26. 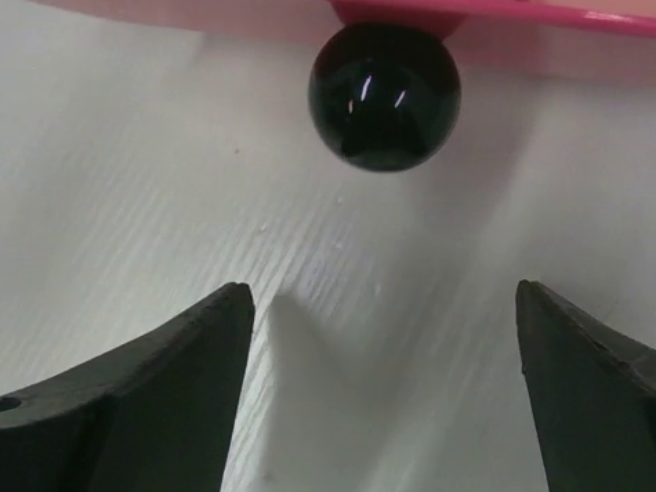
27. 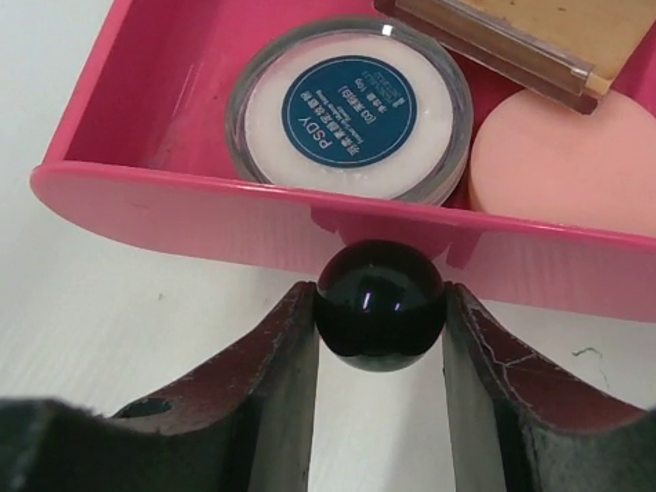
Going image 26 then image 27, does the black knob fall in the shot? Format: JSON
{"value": "yes"}

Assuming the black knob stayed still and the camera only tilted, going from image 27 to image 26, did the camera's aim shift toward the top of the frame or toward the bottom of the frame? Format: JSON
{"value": "toward the bottom of the frame"}

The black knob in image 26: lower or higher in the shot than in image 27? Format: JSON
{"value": "higher"}

